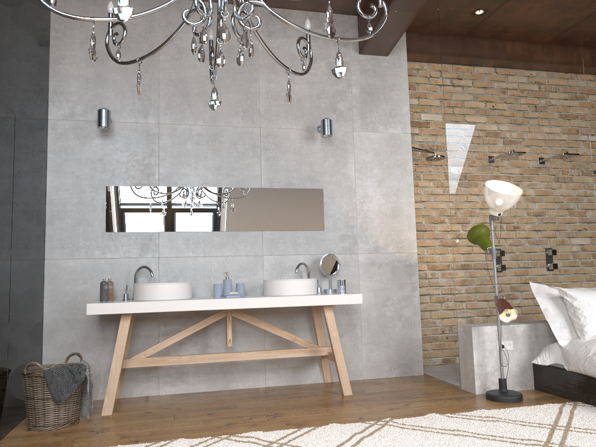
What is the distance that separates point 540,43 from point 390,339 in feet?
9.66

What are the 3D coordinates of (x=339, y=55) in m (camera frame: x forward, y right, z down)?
(2.29, 0.18, -0.75)

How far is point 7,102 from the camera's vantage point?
3187 mm

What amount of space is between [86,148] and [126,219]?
66cm

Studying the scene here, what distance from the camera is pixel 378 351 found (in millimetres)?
4584

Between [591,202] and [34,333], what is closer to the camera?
[34,333]

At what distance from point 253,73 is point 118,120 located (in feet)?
4.05

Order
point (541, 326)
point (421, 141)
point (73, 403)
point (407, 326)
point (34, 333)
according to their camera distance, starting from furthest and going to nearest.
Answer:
point (421, 141) → point (407, 326) → point (541, 326) → point (34, 333) → point (73, 403)

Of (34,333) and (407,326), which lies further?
(407,326)

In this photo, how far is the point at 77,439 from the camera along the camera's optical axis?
3.01 m

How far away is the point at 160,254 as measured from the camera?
14.0ft

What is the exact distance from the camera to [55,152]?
4154mm

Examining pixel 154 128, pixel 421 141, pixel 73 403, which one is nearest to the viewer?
pixel 73 403

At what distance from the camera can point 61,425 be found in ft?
10.6

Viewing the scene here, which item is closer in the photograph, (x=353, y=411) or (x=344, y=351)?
(x=353, y=411)

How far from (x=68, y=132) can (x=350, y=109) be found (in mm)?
2436

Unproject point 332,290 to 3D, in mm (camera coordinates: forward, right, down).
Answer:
(4380, 294, 566)

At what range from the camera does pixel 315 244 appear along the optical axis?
456cm

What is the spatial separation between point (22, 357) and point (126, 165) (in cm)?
165

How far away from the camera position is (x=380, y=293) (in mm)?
4649

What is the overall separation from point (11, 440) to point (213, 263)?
1.88m

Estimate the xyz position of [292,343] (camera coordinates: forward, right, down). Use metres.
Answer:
(4.42, -0.05, 1.03)

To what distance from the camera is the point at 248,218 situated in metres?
4.44
